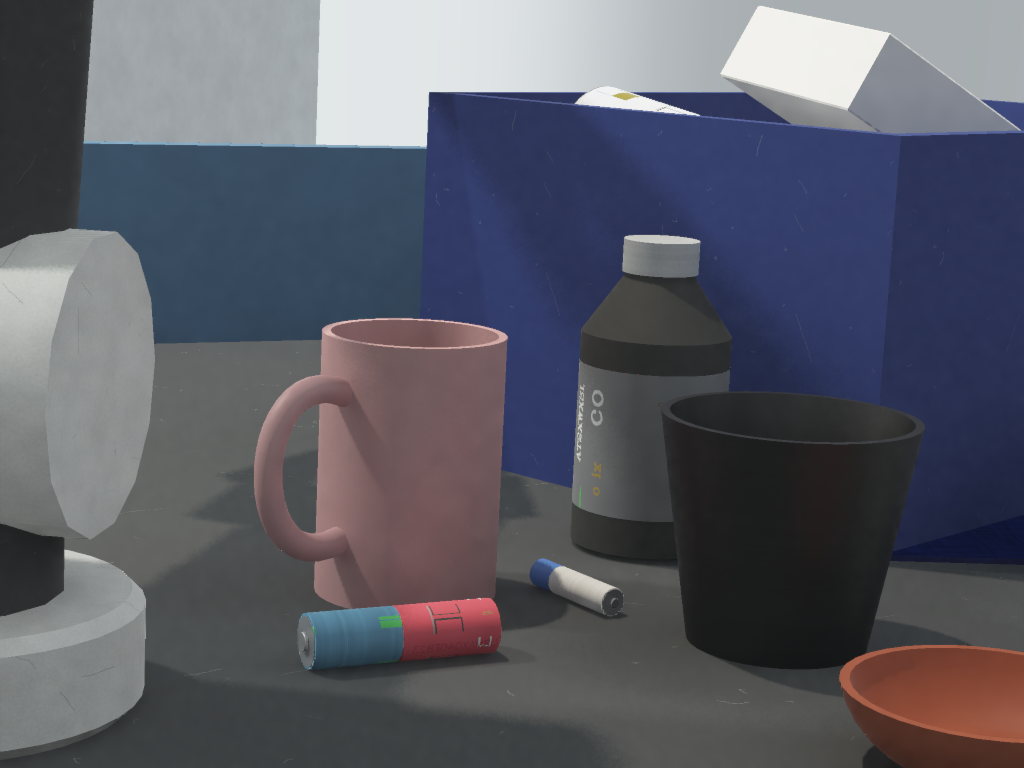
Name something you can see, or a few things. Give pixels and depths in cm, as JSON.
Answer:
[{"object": "cup", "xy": [785, 521], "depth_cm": 68.1}, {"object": "bottle", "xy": [627, 391], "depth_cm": 80.9}]

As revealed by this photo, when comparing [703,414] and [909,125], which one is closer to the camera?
[703,414]

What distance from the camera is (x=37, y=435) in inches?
22.23

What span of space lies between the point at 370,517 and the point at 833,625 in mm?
164

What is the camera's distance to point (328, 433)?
29.23 inches

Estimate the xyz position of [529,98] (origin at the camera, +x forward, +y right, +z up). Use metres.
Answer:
(1.015, 0.008, 0.138)

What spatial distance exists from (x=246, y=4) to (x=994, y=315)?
4.959m

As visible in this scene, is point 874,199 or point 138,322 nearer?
point 138,322

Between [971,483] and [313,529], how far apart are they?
0.277m

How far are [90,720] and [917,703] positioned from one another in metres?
0.247

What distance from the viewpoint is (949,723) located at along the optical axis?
2.086 ft

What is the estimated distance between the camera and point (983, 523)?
0.898 metres

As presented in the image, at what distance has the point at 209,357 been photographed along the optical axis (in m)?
1.227

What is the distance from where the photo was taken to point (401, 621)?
26.72 inches

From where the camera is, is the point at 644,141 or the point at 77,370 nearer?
the point at 77,370

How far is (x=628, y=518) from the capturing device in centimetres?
81.7

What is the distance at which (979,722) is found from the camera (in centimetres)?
63.7

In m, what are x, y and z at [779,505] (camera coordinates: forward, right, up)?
(0.679, 0.087, -0.039)
